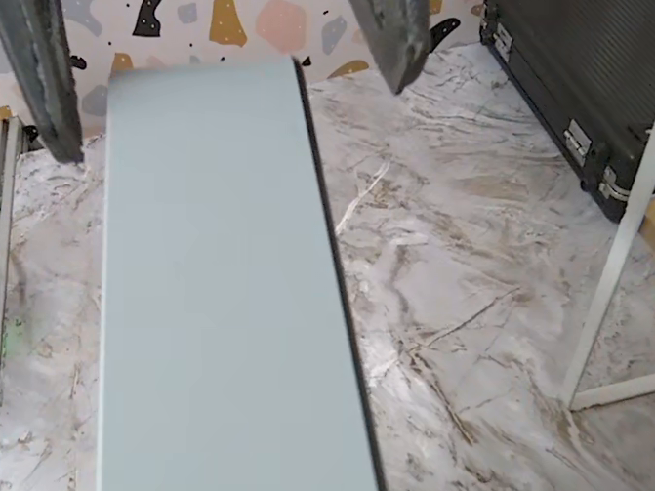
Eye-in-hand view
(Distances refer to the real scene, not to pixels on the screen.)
**Please compute the straight-line distance between pixel (218, 80) and pixel (377, 479). Round it.**
Around 0.08 metres.

**Out of pixel (227, 429) and pixel (606, 67), which one is the farther away?**
Pixel (606, 67) is further.

**What's the range from the camera to pixel (584, 300)? Round it.**
About 0.51 metres from the camera.

**Depth estimate for pixel (438, 93), please. Round it.**
It's roughly 0.71 metres from the lens.

**I want to know how far pixel (377, 479) is from the camera. Round it.**
It's roughly 0.09 metres from the lens.

**What's the length of the vector from pixel (227, 429) to pixel (42, 24)? Round it.**
It's about 0.08 metres.

**distance camera pixel (42, 24)
Round it.**
Somewhere near 0.12 metres.

